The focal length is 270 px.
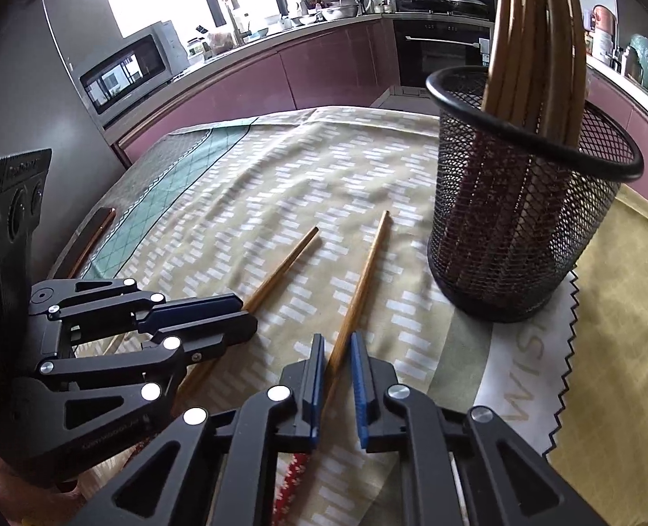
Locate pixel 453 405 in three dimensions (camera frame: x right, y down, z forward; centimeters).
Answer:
(5.7, 6.2, 9.7)

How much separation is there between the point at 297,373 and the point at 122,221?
0.32m

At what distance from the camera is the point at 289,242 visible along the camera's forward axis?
0.18m

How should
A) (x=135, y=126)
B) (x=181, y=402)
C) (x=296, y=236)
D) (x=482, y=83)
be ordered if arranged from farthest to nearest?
(x=135, y=126) → (x=296, y=236) → (x=181, y=402) → (x=482, y=83)

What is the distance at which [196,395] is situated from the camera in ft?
0.42

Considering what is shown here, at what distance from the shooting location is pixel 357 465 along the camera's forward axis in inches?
3.65

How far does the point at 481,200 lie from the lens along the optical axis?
7.9 centimetres

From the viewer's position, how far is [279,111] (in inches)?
38.61

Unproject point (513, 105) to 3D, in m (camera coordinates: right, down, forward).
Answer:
(0.083, -0.072, 0.084)

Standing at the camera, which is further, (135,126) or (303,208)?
(135,126)

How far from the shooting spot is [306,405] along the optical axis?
75mm

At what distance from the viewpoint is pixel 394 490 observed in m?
0.08

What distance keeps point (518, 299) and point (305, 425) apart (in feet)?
0.34

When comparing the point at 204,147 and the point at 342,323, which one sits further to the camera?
the point at 204,147

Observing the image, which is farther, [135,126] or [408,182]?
[135,126]

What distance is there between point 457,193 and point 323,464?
126 mm

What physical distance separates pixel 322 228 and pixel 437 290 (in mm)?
84

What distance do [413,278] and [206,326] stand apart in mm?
110

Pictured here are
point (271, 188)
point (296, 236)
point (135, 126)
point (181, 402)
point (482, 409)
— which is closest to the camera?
point (482, 409)

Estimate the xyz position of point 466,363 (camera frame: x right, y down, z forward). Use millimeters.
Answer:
(66, 46, 107)

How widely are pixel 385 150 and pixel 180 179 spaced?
235mm

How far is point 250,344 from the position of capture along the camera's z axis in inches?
5.54

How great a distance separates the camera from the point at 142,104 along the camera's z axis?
50.5cm
